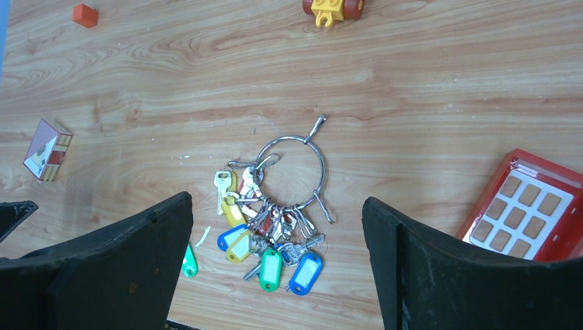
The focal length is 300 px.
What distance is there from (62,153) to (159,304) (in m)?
0.515

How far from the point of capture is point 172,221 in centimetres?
12.0

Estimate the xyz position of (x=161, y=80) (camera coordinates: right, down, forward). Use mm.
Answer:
(-184, -119, 423)

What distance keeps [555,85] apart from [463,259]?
0.266m

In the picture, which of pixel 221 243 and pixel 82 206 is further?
pixel 82 206

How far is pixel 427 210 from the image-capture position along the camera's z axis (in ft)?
0.884

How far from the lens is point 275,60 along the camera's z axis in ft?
1.149

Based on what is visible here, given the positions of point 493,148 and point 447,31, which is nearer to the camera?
point 493,148

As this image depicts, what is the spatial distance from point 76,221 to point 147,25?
13.00 inches

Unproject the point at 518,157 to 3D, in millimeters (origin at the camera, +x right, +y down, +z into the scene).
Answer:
(181, -5, 229)

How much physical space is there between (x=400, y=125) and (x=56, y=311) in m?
0.283

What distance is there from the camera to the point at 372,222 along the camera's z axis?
128mm

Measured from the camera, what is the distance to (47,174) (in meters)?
0.492

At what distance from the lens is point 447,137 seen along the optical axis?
26.9 cm

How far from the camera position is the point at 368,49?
1.004ft

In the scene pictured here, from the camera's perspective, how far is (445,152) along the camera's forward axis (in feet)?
0.881

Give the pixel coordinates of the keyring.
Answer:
(292, 172)

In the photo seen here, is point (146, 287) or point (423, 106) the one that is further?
point (423, 106)
